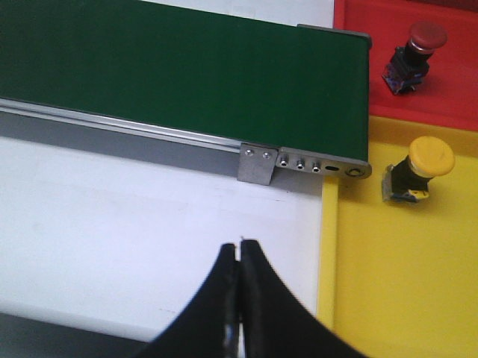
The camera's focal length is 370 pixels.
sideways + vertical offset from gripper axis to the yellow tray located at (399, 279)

right by 5.6 inches, down by 5.5 inches

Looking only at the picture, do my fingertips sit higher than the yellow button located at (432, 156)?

no

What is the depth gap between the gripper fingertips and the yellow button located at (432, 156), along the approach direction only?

about 7.9 inches

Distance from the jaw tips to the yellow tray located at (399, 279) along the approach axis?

about 7.2 inches

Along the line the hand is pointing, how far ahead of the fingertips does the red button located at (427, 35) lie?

about 12.0 inches

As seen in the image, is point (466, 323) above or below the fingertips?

below

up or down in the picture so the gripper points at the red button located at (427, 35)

up

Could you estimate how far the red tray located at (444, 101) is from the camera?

about 17.2 inches

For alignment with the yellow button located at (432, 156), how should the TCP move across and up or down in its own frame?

right by 6.3 inches, down by 1.1 inches

